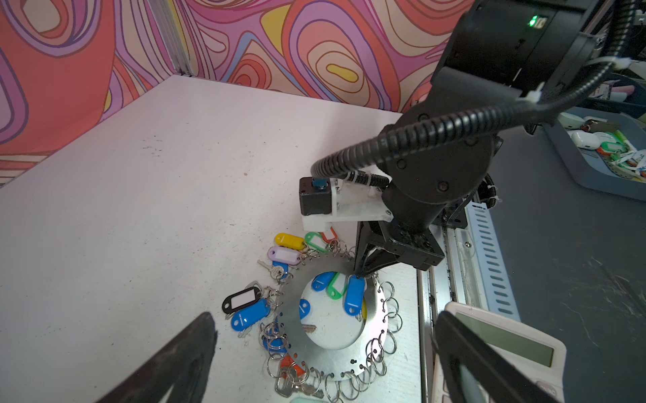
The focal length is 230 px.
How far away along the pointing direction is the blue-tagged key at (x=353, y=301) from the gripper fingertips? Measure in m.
Around 0.143 m forward.
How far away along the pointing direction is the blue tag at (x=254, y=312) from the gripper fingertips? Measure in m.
Around 0.132 m forward.
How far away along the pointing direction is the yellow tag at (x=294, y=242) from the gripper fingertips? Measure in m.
Around 0.220 m forward.
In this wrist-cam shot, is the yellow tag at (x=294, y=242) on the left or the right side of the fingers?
Left, I think.
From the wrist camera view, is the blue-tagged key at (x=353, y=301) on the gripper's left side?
no
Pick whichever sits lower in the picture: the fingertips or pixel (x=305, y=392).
In the picture, pixel (x=305, y=392) appears lower than the fingertips.
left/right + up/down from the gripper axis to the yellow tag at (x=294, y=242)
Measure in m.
You'd move 0.042 m left and 0.124 m down.
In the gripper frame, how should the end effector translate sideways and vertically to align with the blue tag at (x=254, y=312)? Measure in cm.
It's 8.6 cm left and 15.9 cm down.
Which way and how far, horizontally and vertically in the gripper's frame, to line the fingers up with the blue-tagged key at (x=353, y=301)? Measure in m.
You'd move 0.039 m right and 0.154 m down.
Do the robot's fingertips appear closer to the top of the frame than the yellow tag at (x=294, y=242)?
No.
